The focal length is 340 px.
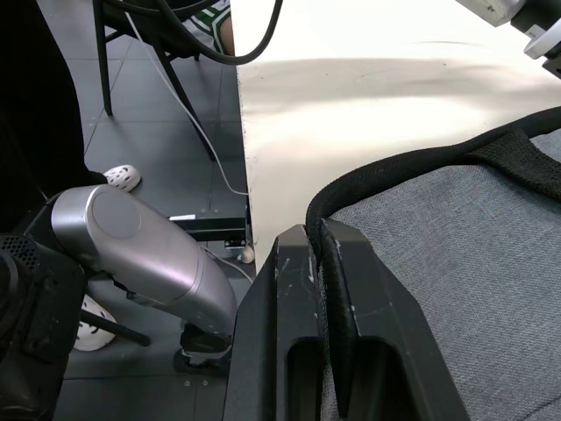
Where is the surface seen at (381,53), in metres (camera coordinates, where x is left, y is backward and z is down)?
(-0.102, -0.348, -0.154)

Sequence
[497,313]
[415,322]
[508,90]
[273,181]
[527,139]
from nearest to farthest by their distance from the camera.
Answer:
[415,322], [497,313], [527,139], [273,181], [508,90]

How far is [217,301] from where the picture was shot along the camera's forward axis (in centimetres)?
48.3

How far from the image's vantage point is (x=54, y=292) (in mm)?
270

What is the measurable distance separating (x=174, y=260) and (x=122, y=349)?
644 millimetres

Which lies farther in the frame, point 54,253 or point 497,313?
point 54,253

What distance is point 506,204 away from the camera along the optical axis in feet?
0.41

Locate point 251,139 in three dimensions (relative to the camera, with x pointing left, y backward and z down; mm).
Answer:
(22, -259, -50)

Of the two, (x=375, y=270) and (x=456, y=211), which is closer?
(x=375, y=270)

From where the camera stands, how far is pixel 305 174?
0.786ft

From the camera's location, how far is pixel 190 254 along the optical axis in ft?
1.42

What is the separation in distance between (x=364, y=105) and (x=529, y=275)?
0.21 metres

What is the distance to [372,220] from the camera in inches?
4.28

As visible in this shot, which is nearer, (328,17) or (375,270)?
(375,270)

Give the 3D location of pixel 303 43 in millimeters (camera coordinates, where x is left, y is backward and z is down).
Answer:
(-23, -349, -165)

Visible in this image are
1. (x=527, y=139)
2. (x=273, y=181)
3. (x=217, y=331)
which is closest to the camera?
(x=527, y=139)

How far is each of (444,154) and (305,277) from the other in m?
0.10

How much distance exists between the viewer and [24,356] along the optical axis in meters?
0.25

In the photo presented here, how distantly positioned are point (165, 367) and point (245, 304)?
37.13 inches

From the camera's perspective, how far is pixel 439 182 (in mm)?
125

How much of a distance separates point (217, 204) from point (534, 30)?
3.312ft

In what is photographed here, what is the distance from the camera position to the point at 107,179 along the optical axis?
1137 millimetres

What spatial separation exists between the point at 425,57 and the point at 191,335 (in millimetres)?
509
